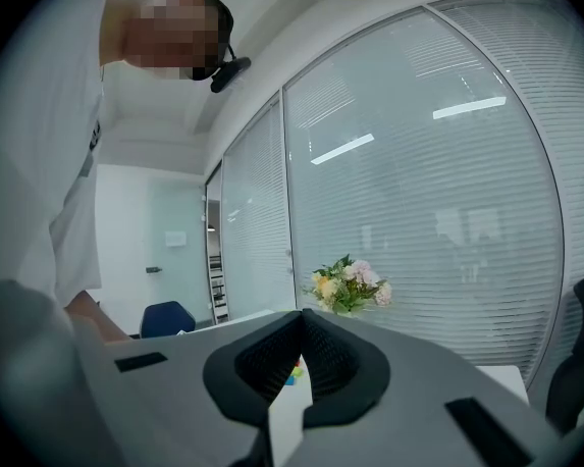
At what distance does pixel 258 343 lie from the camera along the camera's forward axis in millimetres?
67

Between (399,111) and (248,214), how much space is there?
3.588 ft

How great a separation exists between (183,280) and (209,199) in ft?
4.254

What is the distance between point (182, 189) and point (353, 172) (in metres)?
2.520

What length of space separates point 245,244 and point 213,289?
1523 mm

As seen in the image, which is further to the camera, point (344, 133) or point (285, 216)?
point (285, 216)

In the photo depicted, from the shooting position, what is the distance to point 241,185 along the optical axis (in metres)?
1.278

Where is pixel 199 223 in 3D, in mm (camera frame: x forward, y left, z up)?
(2211, 1438, 149)

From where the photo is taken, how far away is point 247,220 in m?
1.177

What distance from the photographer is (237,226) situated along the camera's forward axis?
1296 mm

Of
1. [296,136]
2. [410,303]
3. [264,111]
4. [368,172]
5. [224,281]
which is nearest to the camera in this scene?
[410,303]

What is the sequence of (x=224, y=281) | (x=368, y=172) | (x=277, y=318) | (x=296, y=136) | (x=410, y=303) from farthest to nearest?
(x=224, y=281) > (x=296, y=136) > (x=368, y=172) > (x=410, y=303) > (x=277, y=318)

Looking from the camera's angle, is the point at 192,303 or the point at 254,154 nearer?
the point at 254,154

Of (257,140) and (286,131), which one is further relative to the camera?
(257,140)

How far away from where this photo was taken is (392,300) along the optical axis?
0.444 meters

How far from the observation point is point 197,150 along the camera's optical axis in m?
2.315

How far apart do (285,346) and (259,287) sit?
103.0 cm

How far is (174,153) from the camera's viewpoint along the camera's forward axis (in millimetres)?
2057

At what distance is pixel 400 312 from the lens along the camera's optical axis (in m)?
0.420

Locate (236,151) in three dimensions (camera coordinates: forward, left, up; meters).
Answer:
(1.410, 0.560, 0.822)

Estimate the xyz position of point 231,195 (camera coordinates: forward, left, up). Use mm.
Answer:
(1416, 579, 365)

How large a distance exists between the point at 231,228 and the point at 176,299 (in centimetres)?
150.8

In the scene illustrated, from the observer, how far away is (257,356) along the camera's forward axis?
6.3cm
